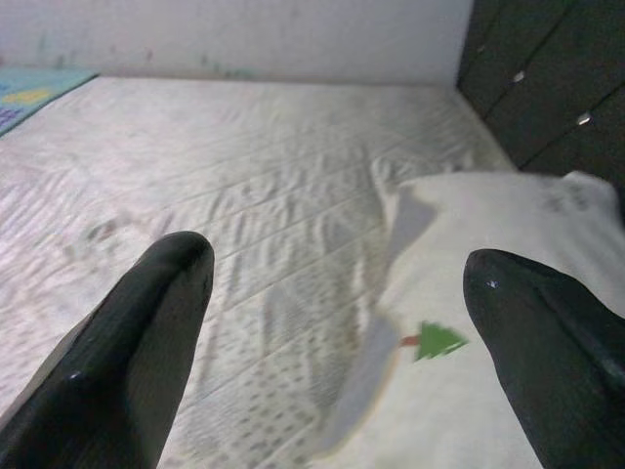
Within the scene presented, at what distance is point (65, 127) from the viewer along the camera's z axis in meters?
1.00

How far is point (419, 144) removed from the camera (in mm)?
959

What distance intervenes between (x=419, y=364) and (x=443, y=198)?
0.28m

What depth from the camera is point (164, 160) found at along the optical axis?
876mm

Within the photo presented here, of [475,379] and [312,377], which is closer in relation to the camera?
[475,379]

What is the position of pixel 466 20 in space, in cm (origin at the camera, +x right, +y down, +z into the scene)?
(43.9, -63.5, 116.5)

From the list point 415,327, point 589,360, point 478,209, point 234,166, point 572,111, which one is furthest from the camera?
point 234,166

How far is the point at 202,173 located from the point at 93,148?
30.0cm

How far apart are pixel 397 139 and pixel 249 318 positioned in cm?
62.8

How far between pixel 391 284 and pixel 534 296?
14.90 inches

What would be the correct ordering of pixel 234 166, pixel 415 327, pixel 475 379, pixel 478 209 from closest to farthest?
pixel 475 379
pixel 415 327
pixel 478 209
pixel 234 166

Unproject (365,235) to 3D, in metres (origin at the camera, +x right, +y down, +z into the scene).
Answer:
(0.084, 0.001, 0.691)

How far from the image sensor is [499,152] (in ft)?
3.02

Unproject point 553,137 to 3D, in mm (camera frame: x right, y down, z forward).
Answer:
(435, -181, 731)

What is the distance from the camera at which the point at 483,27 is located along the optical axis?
1.05m

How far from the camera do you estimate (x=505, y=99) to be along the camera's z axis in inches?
36.21

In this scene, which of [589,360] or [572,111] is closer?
[589,360]

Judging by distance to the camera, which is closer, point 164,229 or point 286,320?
point 286,320

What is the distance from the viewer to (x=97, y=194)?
2.513 feet

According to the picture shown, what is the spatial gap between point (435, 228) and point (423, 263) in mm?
69

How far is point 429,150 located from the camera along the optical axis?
3.065 ft

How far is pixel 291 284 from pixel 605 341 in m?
0.54

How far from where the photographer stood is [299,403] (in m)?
0.45
